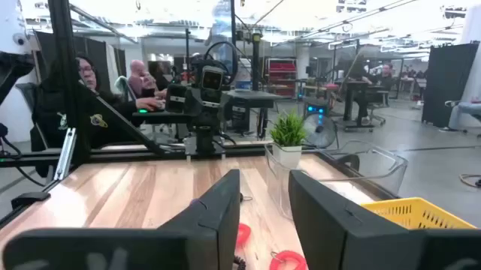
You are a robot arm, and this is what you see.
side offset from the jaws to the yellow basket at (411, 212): Right 10.9 inches.
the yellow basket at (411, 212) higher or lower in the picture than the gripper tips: Lower.
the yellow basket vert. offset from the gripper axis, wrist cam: Down 8.3 inches.
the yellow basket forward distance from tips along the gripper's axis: 9.7 inches.
